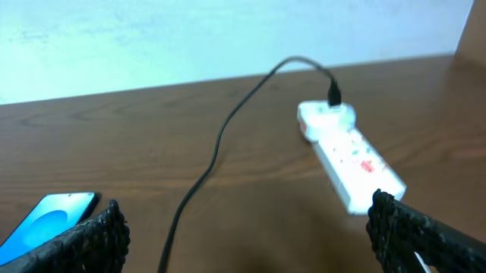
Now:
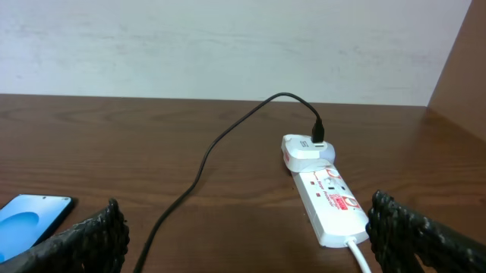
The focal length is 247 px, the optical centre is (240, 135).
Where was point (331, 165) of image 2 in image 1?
[352, 128]
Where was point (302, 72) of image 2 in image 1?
[311, 35]
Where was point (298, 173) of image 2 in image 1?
[317, 141]
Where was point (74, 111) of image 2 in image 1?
[86, 109]
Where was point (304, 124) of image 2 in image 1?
[320, 89]
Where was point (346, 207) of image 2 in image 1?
[374, 169]
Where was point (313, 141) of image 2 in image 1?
[330, 105]
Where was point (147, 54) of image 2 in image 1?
[148, 41]
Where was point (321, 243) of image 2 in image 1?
[349, 211]
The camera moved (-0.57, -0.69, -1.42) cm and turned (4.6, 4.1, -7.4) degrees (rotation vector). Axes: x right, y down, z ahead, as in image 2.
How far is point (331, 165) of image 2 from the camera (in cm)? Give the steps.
In image 1: (352, 128)
Lens distortion: small
With the camera's turn undone = (352, 128) rotated by (-4.6, -4.1, 7.4) degrees = (330, 161)
Disparity in y = 161 − 165 = -4 px, too small to triangulate
Depth ≈ 36.7 cm
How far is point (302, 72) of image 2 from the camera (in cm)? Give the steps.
In image 1: (311, 35)
Lens distortion: small
With the camera's turn undone = (311, 35) rotated by (-4.6, -4.1, 7.4) degrees = (301, 67)
Disparity in y = 67 − 72 = -5 px, too small to triangulate
Depth ≈ 60.7 cm
